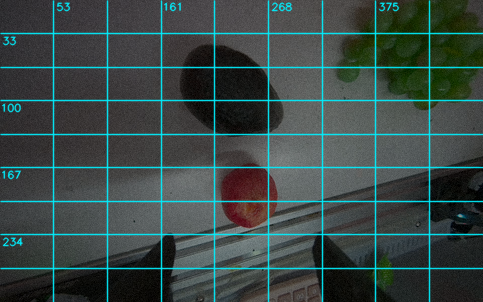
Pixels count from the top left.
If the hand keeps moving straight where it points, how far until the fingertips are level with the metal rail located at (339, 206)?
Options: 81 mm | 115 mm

115 mm

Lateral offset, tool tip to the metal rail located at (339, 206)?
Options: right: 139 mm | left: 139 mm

right: 139 mm

